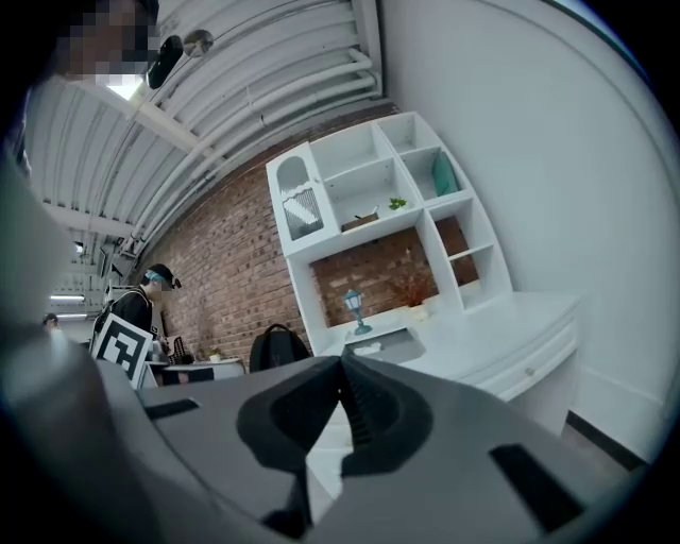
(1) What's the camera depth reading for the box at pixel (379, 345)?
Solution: 0.522m.
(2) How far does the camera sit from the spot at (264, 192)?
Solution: 1.195m.
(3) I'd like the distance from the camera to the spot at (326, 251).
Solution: 0.878m.
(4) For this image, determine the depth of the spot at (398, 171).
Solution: 0.719m.
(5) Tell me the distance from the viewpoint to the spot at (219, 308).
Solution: 1.201m.
